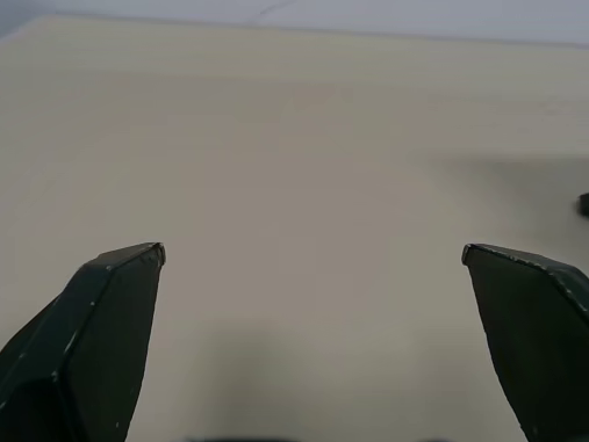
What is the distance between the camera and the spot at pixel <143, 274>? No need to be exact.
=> Its depth is about 0.09 meters.
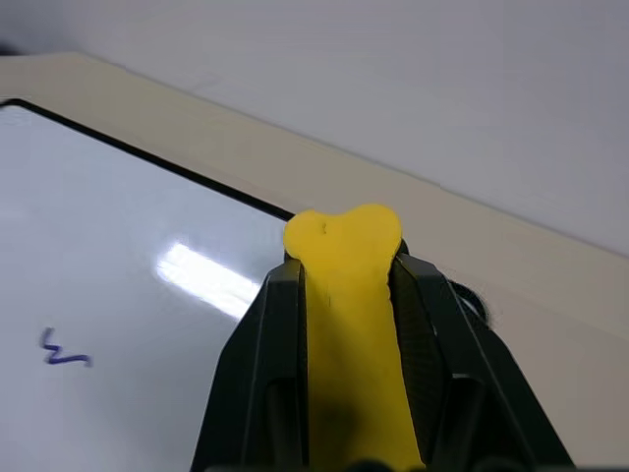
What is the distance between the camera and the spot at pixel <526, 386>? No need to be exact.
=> Its depth is about 0.06 meters.
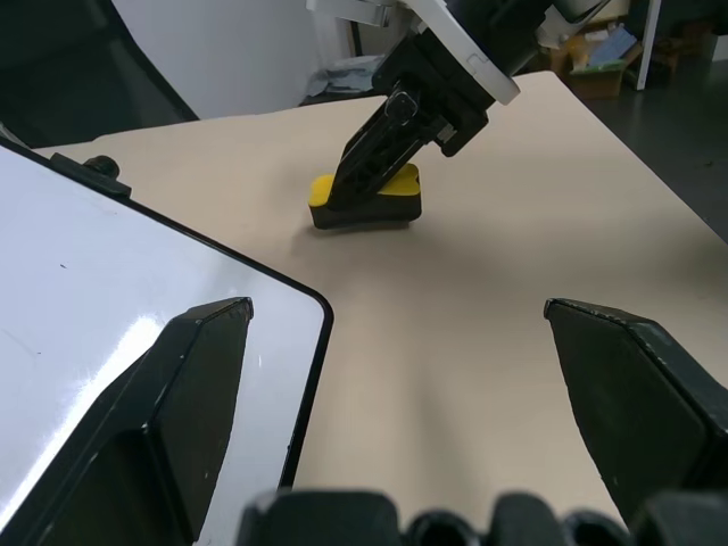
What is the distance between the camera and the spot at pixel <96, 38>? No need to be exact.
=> Its depth is about 0.84 meters.
